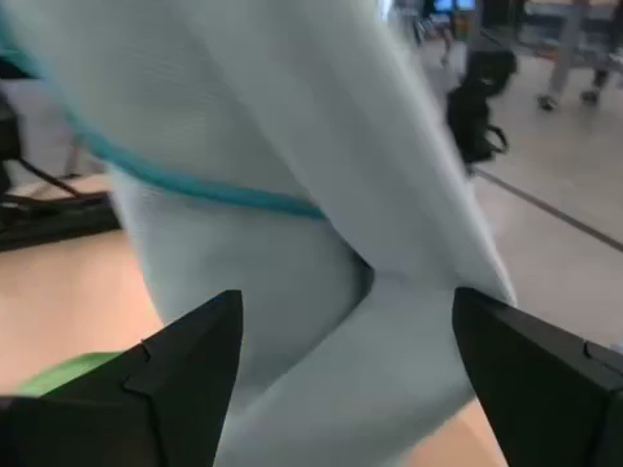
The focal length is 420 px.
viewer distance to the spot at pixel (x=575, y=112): 385.8 cm
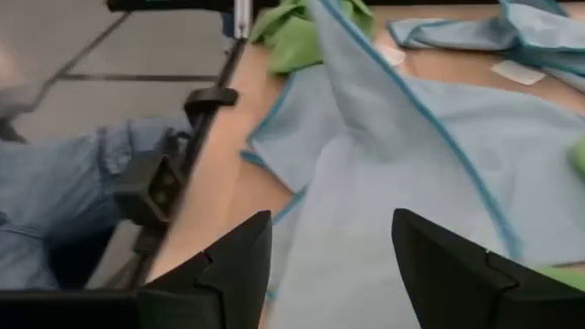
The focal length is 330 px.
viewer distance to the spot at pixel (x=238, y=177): 30.3 cm
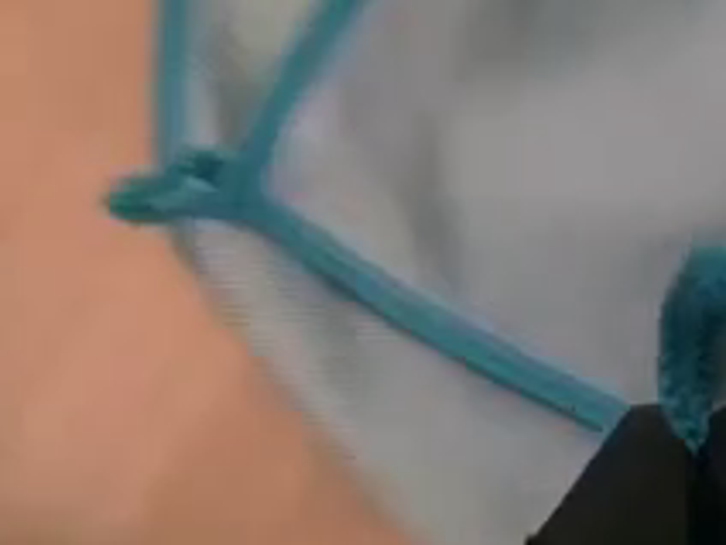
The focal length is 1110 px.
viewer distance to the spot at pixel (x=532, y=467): 19.0 cm
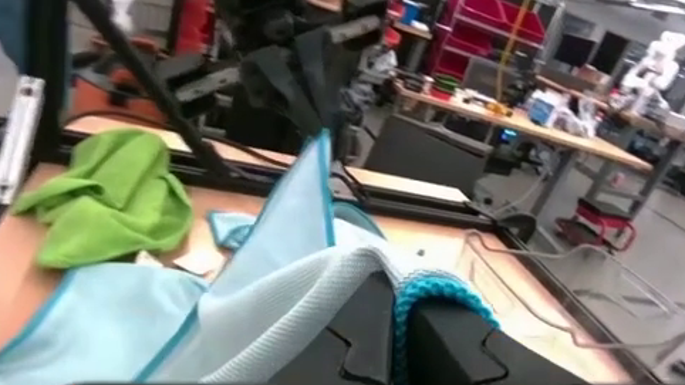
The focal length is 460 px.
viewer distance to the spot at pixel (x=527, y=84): 317.4 cm
